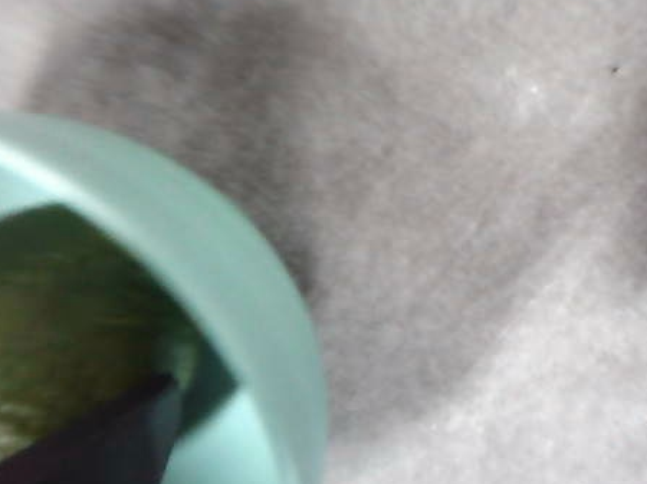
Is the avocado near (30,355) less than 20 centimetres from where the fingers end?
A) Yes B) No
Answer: A
